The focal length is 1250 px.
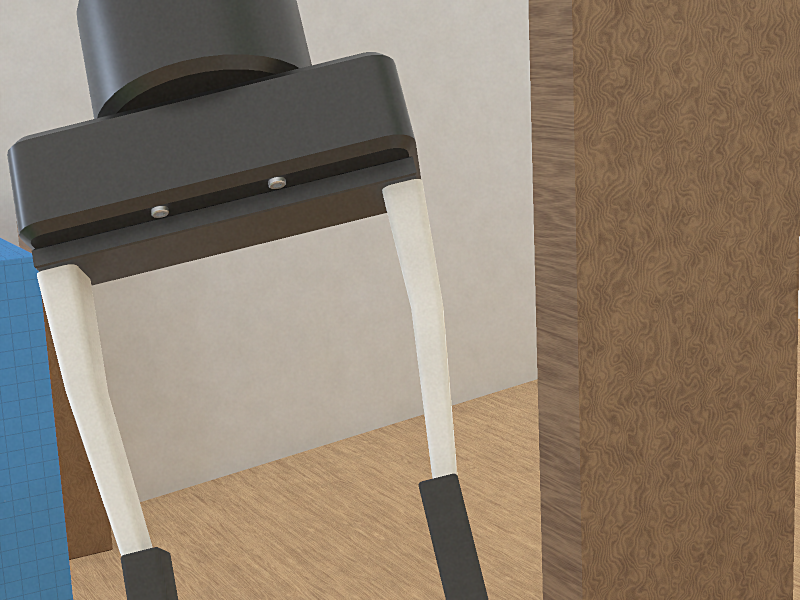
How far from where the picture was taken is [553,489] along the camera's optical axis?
2.206 m

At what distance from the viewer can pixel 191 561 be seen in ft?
10.316

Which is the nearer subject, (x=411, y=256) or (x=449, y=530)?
(x=449, y=530)

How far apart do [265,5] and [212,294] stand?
10.951ft

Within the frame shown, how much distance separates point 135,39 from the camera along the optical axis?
35.3 centimetres

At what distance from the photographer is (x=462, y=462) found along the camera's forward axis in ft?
12.439

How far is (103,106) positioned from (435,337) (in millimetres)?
117

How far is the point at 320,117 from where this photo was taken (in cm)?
35.2

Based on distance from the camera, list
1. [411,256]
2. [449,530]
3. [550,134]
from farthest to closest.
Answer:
1. [550,134]
2. [411,256]
3. [449,530]

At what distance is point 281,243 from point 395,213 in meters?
3.474

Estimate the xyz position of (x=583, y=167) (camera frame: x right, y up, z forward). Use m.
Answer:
(0.299, 0.216, 2.034)

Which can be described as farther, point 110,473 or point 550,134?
point 550,134

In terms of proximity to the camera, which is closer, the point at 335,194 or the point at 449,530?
the point at 449,530

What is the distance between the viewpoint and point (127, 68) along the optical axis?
0.353 meters

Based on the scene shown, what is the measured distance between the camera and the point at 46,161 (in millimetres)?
354

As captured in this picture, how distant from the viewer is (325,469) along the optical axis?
3.786 m

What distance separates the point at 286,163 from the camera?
1.145 feet

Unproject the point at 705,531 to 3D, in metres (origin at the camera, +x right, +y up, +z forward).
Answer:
(0.562, -0.426, 2.298)

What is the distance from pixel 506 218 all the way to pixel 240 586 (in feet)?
6.331

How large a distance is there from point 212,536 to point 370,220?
3.989 ft

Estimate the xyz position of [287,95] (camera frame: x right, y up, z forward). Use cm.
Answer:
(-3.2, 5.8, 35.5)

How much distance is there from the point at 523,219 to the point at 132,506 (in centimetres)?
423.2

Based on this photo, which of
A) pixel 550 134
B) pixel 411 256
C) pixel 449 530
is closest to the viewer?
pixel 449 530
